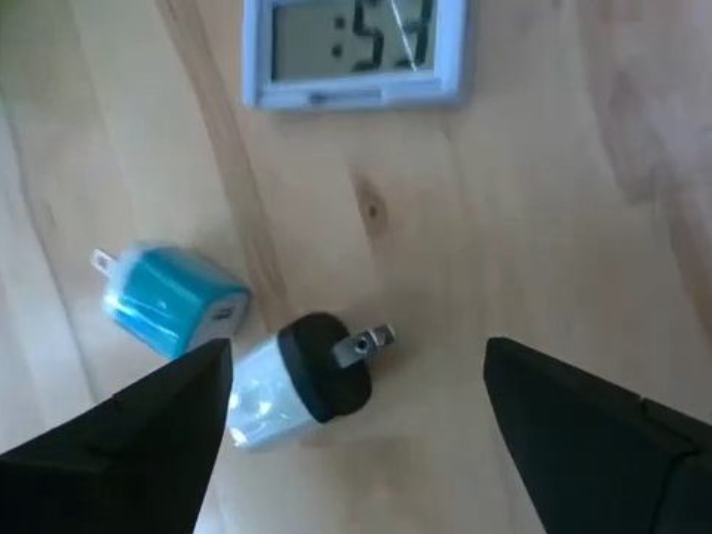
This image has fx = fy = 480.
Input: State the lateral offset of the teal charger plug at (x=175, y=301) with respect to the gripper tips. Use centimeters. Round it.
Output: 5 cm to the left
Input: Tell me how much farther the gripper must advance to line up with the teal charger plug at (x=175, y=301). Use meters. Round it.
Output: 0.03 m
